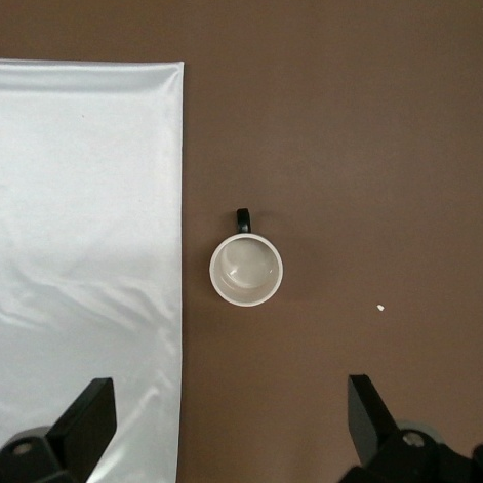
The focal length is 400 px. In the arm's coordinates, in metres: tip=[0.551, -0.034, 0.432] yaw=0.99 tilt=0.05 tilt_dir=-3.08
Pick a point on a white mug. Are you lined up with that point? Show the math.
White mug: at (248, 270)
Going straight down, the gripper lands at: (258, 256)
Gap right in the picture: about -0.015 m
Gap up in the picture: about -0.021 m
Picture right, in the arm's axes = (cos(yaw), sin(yaw)) = (cos(0.99), sin(0.99)) = (0.549, 0.836)
Picture up, in the arm's axes = (-sin(yaw), cos(yaw)) = (-0.836, 0.549)
Move = gap right * picture right + gap up * picture up = -0.015 * (0.549, 0.836) + (-0.021) * (-0.836, 0.549) = (0.009, -0.024) m
Goal = tip + move = (0.551, -0.034) + (0.009, -0.024) = (0.560, -0.058) m
Length of the move = sqrt(0.009^2 + (-0.024)^2) = 0.026 m
Lined up (within 0.02 m)? 0.026 >= 0.02, so no
